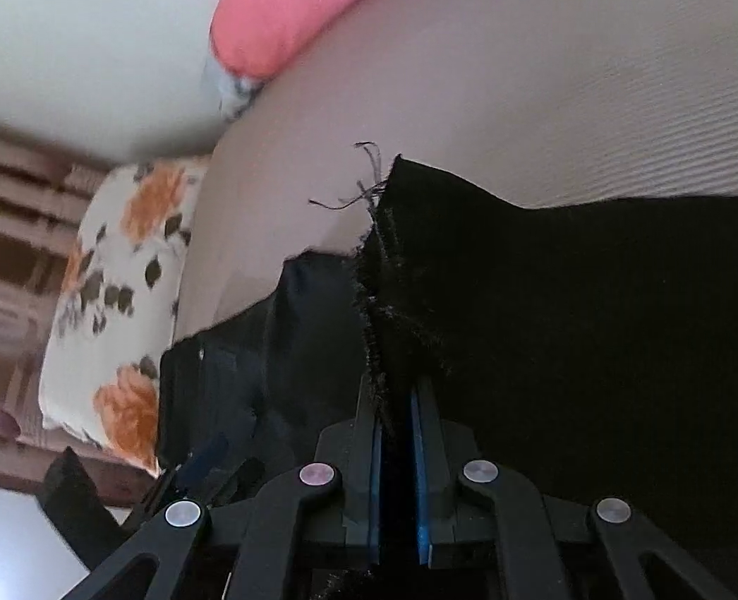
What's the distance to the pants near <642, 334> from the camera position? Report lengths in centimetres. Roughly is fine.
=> 13 centimetres.
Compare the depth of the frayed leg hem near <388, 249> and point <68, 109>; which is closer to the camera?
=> The frayed leg hem near <388, 249>.
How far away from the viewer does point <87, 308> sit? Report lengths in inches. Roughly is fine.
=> 29 inches.
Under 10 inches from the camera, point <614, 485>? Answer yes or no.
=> Yes.
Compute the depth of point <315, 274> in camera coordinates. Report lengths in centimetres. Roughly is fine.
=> 30 centimetres.
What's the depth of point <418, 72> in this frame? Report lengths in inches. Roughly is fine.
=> 11 inches.
